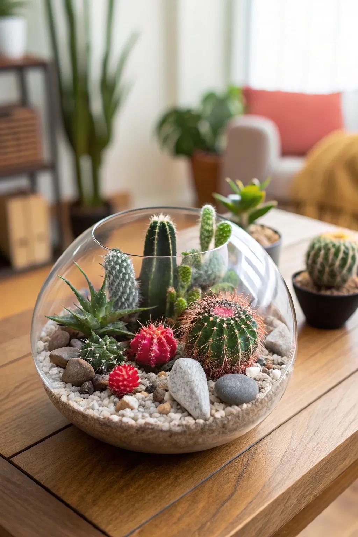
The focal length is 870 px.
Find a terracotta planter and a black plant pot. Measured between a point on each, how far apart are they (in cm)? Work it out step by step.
Terracotta planter: at (205, 176), depth ≈ 437.9 cm
Black plant pot: at (86, 216), depth ≈ 393.4 cm
Gap across the image ≈ 59.5 cm
Depth gap = 437.9 - 393.4 = 44.5 cm
Total distance = sqrt(gap across the image^2 + depth gap^2) = sqrt(59.5^2 + 44.5^2) = 74.3 cm
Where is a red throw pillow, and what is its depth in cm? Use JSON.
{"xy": [297, 115], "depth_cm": 415.9}
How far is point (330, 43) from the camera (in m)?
4.509
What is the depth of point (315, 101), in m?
4.131
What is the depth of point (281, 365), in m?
1.846
